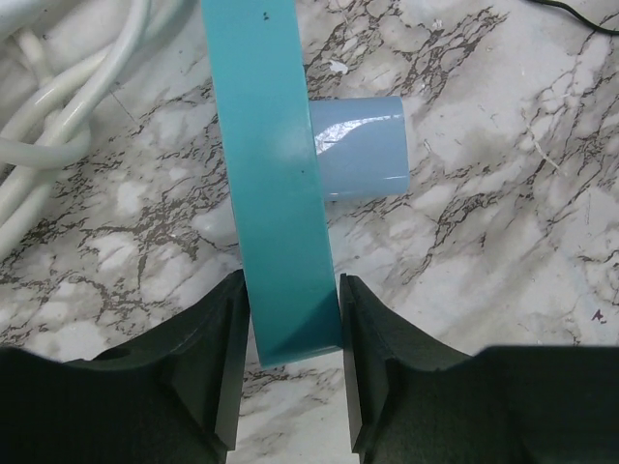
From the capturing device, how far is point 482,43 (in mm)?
189

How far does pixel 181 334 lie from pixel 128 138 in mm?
114

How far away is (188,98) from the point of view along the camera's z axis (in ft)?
0.545

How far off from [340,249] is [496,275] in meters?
0.085

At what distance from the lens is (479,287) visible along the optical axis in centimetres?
19.7

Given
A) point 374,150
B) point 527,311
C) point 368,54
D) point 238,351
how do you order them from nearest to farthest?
1. point 238,351
2. point 374,150
3. point 368,54
4. point 527,311

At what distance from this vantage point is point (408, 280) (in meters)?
0.190

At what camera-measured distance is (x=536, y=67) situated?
0.639 ft

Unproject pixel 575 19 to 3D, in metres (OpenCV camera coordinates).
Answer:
(0.138, -0.114, 0.197)

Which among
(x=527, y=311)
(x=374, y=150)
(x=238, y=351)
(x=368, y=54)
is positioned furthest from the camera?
(x=527, y=311)

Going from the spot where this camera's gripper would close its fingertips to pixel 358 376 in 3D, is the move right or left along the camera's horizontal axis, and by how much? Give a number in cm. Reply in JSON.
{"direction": "right", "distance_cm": 1.8}

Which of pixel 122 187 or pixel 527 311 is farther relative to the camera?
pixel 527 311

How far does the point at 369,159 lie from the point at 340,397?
11.7 centimetres

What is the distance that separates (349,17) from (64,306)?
0.184 meters

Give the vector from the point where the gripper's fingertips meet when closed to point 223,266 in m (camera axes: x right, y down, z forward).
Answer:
(-0.034, -0.005, 0.025)

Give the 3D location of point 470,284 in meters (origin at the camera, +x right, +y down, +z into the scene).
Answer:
(0.082, 0.025, 0.196)

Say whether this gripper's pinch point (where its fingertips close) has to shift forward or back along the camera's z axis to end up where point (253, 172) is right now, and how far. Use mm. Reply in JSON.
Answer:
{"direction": "back", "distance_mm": 28}

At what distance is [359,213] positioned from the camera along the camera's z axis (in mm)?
184

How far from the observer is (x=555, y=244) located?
203 millimetres

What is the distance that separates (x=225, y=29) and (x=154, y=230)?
0.299 feet

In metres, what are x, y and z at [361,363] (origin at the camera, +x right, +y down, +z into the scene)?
(0.011, 0.029, 0.086)

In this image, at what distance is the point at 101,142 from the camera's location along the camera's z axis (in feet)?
0.533

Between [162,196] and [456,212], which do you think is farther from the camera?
[456,212]

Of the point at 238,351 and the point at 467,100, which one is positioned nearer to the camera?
the point at 238,351

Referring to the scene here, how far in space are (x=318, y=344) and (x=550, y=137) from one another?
16.8cm

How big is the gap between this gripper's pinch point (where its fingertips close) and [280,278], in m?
0.025

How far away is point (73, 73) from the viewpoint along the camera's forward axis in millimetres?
142
